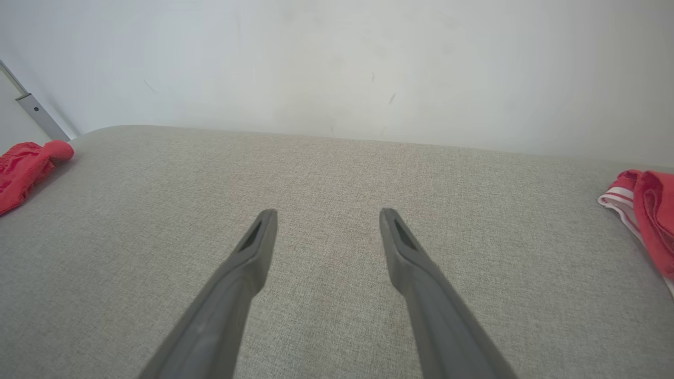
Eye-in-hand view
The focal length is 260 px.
camera to the spot at pixel <539, 22> distance pls
Measure in cm.
29.6
Need depth of the spot at pixel <321, 98> from the camera. Measure in cm.
45.4
what's the real distance the spot at pixel <206, 300> to the spot at pixel <221, 306>
Measure in cm.
0.4
